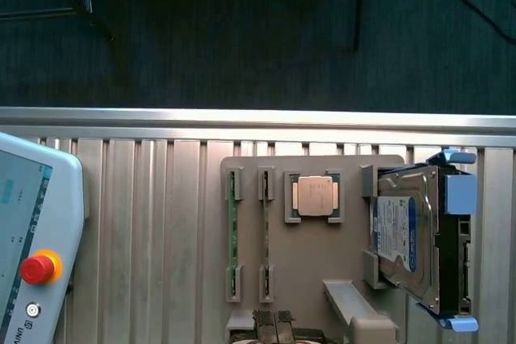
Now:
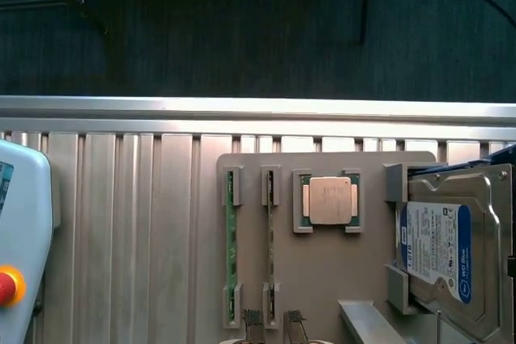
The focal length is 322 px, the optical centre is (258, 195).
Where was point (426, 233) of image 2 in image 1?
[389, 221]
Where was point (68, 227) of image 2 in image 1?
[95, 218]
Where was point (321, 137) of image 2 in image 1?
[309, 143]
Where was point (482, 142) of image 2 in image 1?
[443, 147]
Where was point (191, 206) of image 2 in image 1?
[199, 201]
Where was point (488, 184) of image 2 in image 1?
[425, 181]
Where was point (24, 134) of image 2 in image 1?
[56, 140]
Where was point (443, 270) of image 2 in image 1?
[400, 249]
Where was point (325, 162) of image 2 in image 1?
[312, 164]
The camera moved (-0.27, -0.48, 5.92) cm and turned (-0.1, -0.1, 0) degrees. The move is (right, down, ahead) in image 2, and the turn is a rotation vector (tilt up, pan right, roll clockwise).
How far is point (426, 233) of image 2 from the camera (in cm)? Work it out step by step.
Match in image 1: (389, 221)
Lens distortion: small
Corrected for the turn = (389, 221) rotated by (0.1, 0.1, 0) degrees = (390, 220)
Parallax in x = 390 − 426 = -36 px
Pixels from centre = 390 − 258 = 132 px
Depth = (focal length × move right − pixels from centre × move ahead) / parallax = (322 × (-0.27) − 132 × 5.92) / (-36) = (-86.94 − 781.44) / (-36) = -868.38 / (-36) = 24.1 cm
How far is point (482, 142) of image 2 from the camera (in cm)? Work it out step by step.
Match in image 1: (443, 147)
Lens distortion: small
Corrected for the turn = (443, 147) rotated by (0.1, 0.1, 0) degrees = (444, 146)
Parallax in x = 444 − 482 = -38 px
Pixels from centre = 444 − 258 = 186 px
Depth = (focal length × move right − pixels from centre × move ahead) / parallax = (322 × (-0.27) − 186 × 5.92) / (-38) = (-86.94 − 1101.12) / (-38) = -1188.06 / (-38) = 31.3 cm
